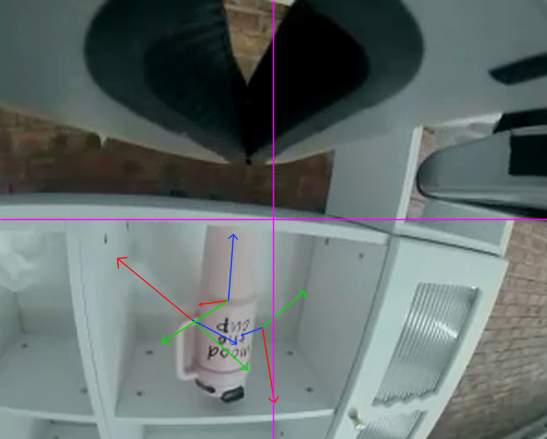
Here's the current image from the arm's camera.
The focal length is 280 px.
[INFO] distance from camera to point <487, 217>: 48.1 cm
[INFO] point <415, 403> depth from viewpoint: 43.7 cm
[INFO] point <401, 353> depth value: 41.0 cm
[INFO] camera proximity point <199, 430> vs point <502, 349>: point <199, 430>
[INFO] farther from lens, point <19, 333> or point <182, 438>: point <182, 438>
